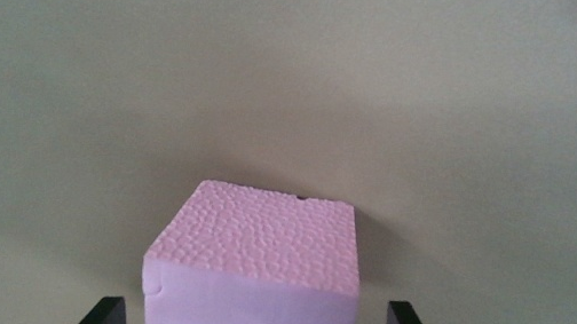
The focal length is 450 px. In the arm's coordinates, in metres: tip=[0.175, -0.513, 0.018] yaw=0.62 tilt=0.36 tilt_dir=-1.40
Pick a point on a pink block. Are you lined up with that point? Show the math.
Pink block: pixel (253, 304)
Spot straight below the gripper: (257, 322)
Gap right in the picture ≈ 0.008 m
Gap up in the picture ≈ 0.039 m
Picture right, in the arm's axes = (cos(yaw), sin(yaw)) = (cos(0.62), sin(0.62)) = (0.814, 0.581)
Picture up, in the arm's axes = (-sin(yaw), cos(yaw)) = (-0.581, 0.814)
Move = gap right * picture right + gap up * picture up = 0.008 * (0.814, 0.581) + 0.039 * (-0.581, 0.814) = (-0.016, 0.036) m
Goal = tip + move = (0.175, -0.513) + (-0.016, 0.036) = (0.159, -0.477) m
Length of the move = sqrt((-0.016)^2 + 0.036^2) = 0.039 m
Lined up (within 0.02 m)? 0.039 >= 0.02, so no
